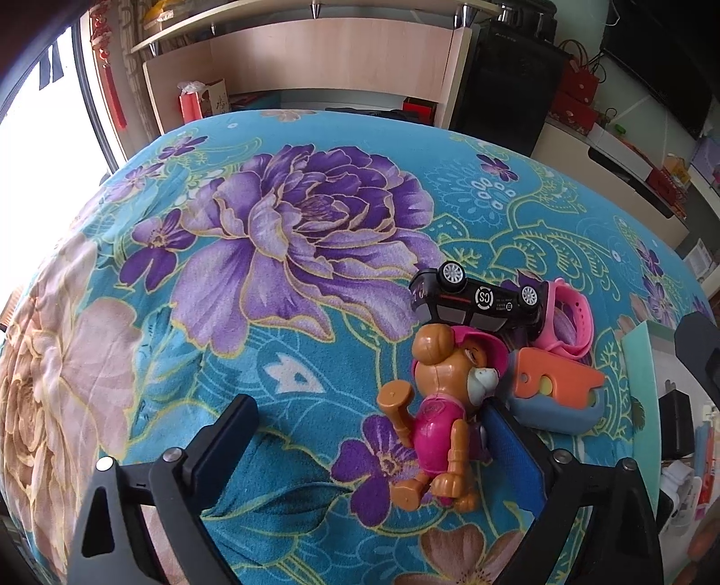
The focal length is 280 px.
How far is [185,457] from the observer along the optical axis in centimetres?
6.4

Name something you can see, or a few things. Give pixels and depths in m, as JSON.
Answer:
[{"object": "orange-and-blue block toy", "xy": [553, 396], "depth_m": 0.110}, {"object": "pink wristband", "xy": [569, 323], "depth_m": 0.154}, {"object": "overturned black toy car", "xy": [477, 301], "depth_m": 0.119}, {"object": "flowered blanket", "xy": [278, 252], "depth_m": 0.157}]

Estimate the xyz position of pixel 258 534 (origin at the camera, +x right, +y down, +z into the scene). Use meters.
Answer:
(-0.046, 0.092, 0.084)

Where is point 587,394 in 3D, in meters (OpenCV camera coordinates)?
(0.120, 0.042, 0.109)

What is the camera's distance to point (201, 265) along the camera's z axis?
150mm

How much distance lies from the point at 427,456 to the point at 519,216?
0.667 ft

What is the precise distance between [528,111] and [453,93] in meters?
0.432

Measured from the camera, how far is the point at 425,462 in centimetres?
8.6

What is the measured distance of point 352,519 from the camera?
92 mm

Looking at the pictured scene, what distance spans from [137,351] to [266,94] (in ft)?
5.100

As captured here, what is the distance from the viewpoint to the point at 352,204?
18.5 cm

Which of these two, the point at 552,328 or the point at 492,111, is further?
the point at 492,111

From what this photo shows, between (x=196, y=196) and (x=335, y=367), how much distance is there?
184mm

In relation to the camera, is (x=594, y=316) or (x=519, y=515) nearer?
(x=519, y=515)

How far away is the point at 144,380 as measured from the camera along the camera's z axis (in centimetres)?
11.0

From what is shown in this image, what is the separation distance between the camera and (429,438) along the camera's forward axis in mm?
85

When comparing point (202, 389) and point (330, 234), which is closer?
point (202, 389)

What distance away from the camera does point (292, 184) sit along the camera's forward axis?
0.194 m
